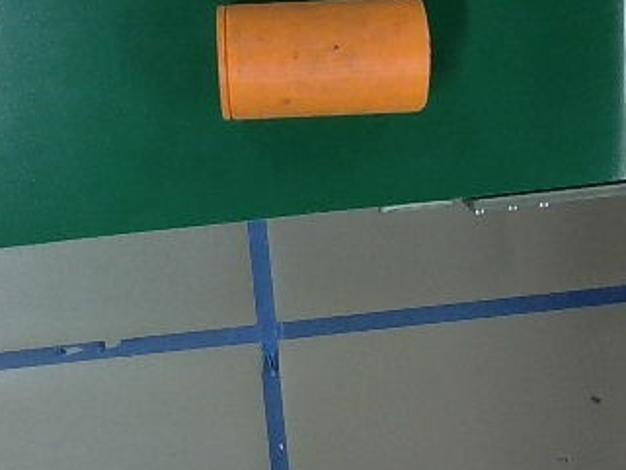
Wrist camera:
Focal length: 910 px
[request] What's the overall length of the printed orange cylinder?
a) 3.2 inches
b) 1.5 inches
[reply] a
[request] Tell me if the printed orange cylinder would slide into a 4 inches opening without touching the sides.
a) Yes
b) No
[reply] a
